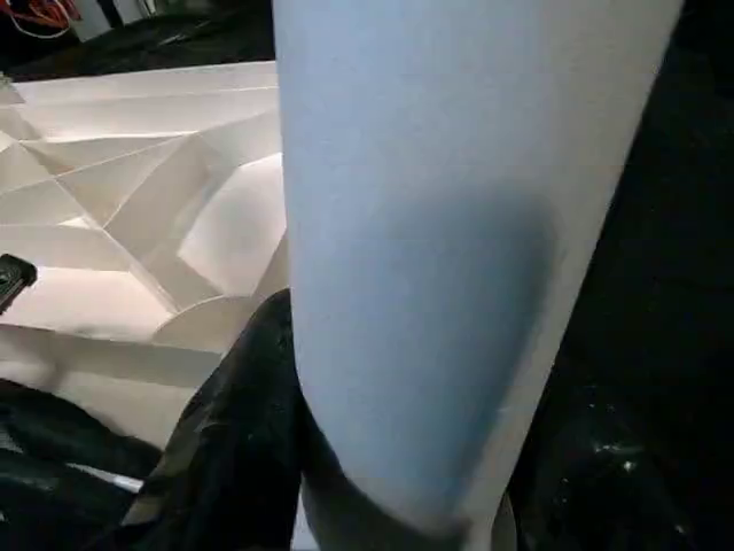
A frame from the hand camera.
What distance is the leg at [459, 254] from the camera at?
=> 4.7 cm
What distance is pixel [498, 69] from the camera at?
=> 3.9 cm
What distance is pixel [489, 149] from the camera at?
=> 4.2 cm
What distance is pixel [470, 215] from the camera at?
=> 4.5 cm
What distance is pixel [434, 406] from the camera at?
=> 5.7 cm
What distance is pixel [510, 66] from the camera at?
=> 3.8 cm
